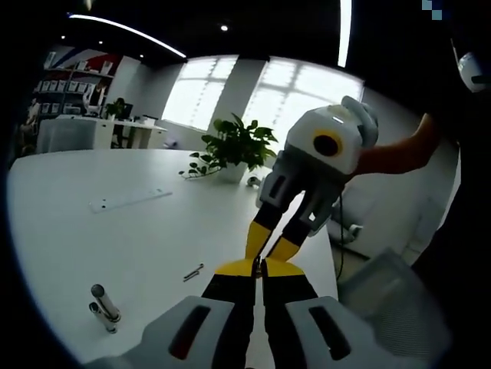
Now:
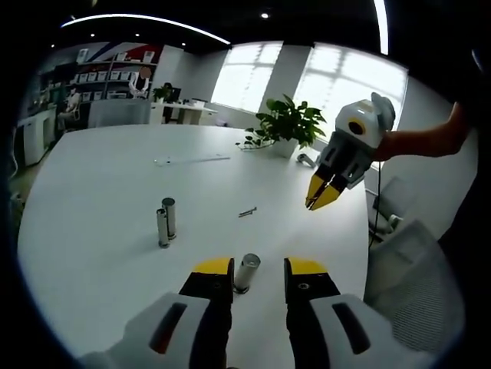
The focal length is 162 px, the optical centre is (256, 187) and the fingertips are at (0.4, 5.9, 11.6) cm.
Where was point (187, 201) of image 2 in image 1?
[125, 263]
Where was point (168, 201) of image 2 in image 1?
[98, 291]
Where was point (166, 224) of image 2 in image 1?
[105, 312]
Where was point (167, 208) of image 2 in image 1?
[100, 300]
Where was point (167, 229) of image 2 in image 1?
[107, 315]
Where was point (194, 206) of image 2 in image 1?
[133, 269]
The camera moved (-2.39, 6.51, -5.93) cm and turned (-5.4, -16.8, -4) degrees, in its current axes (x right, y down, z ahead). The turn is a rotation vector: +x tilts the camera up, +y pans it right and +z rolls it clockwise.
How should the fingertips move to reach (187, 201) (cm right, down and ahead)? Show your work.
Match in image 1: (125, 263)
Lens distortion: too large to triangulate
Depth ≈ 31.0 cm
Right of the camera ≈ -14.1 cm
Down from the camera ≈ 2.9 cm
Offset = (right, down, depth) − fingertips = (-14.1, 2.9, 31.0) − (0.4, 5.9, 11.6) = (-14.5, -3.0, 19.4) cm
Would the fingertips close on that exact spot? no
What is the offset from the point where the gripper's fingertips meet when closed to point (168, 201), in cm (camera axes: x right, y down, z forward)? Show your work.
Match in image 1: (98, 291)
Lens distortion: too large to triangulate
Depth ≈ 19.6 cm
Right of the camera ≈ -12.0 cm
Down from the camera ≈ 1.9 cm
Offset = (right, down, depth) − fingertips = (-12.0, 1.9, 19.6) − (0.4, 5.9, 11.6) = (-12.4, -4.0, 8.0) cm
Would the fingertips close on that exact spot? no
